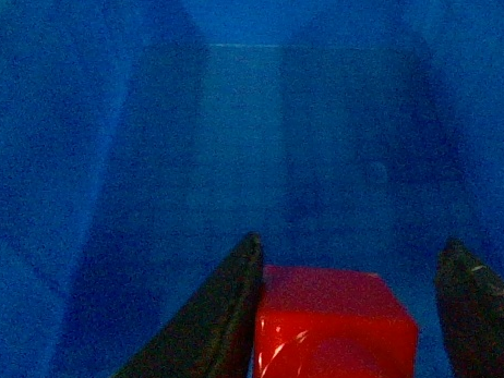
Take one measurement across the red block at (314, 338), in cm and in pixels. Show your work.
Physical span ≈ 3.0 cm
Edge pixels: (253, 337), (416, 342)
Span in the image = √((416 − 253)² + (342 − 337)²) = 163 px
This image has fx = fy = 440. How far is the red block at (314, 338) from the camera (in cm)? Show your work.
Depth = focal length × physical span ÷ span in the image = 440 × 3.0 ÷ 163 = 8.1 cm
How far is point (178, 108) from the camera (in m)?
0.41
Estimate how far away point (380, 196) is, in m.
0.36
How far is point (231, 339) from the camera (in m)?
0.08
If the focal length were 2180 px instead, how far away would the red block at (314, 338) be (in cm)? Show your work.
Depth = focal length × physical span ÷ span in the image = 2180 × 3.0 ÷ 163 = 40.1 cm
